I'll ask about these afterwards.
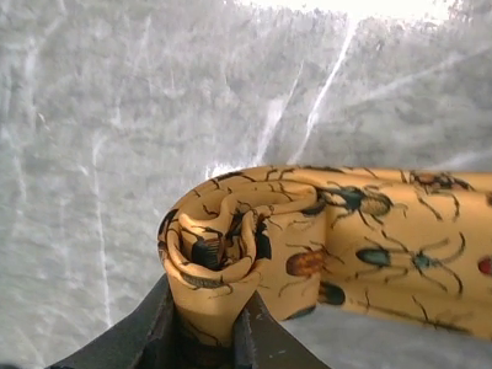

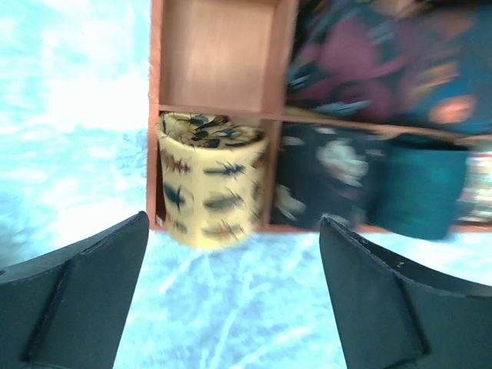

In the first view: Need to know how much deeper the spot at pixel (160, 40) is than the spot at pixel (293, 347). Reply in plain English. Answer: How much farther the spot at pixel (160, 40) is than the spot at pixel (293, 347) from the camera: 9.5 cm.
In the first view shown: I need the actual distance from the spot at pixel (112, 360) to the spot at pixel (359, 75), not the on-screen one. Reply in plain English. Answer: The 3D distance between the spot at pixel (112, 360) and the spot at pixel (359, 75) comes to 11.7 cm.
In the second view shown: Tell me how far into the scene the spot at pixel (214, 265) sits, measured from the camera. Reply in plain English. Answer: The spot at pixel (214, 265) has a depth from the camera of 28.8 cm.
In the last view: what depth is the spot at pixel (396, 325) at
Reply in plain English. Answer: The camera is separated from the spot at pixel (396, 325) by 7.3 cm.
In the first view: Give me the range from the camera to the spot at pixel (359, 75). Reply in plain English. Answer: The estimated depth of the spot at pixel (359, 75) from the camera is 15.7 cm.
